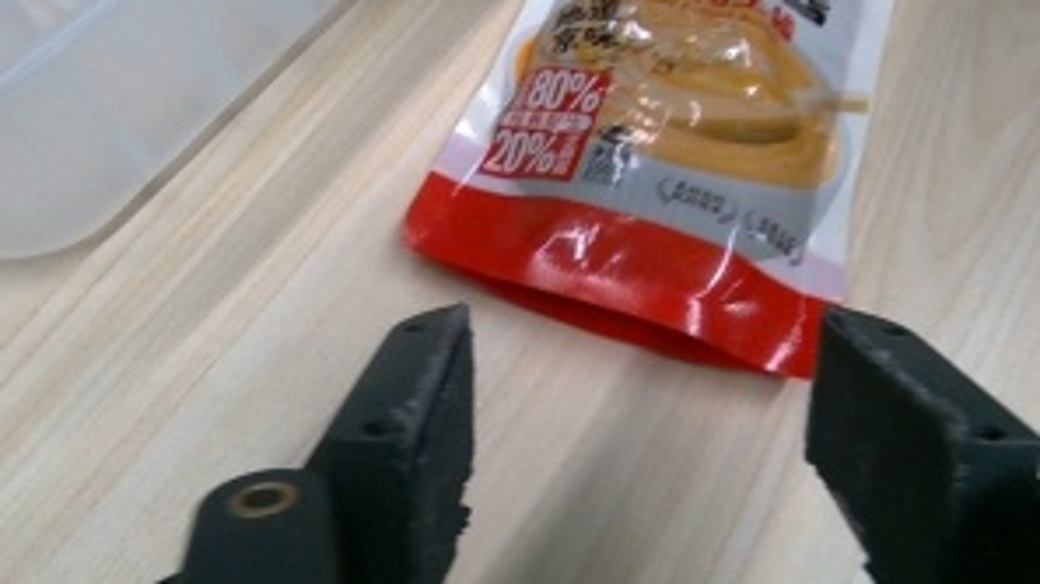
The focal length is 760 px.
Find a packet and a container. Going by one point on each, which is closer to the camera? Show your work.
Packet: pixel (635, 187), depth ≈ 15.1 cm
Container: pixel (64, 26), depth ≈ 11.8 cm
Depths: 11.8 < 15.1
Answer: container
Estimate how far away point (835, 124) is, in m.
0.174
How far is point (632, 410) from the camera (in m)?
0.153
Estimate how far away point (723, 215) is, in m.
0.151
